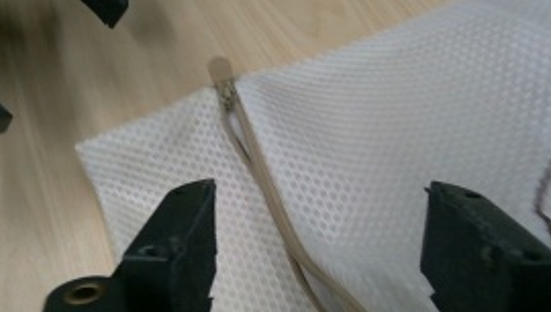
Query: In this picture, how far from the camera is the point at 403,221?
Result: 7 in
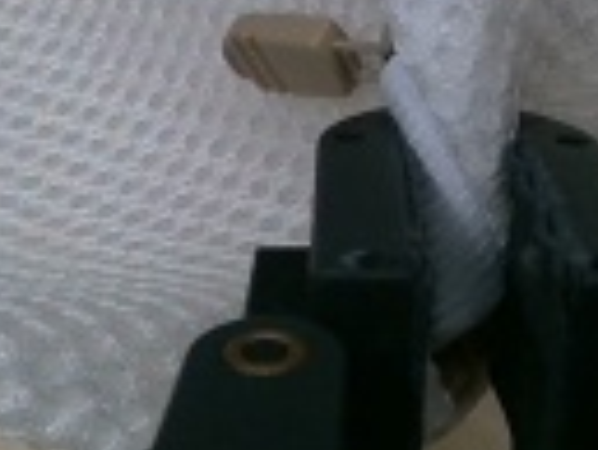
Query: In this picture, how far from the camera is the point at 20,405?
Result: 4 in
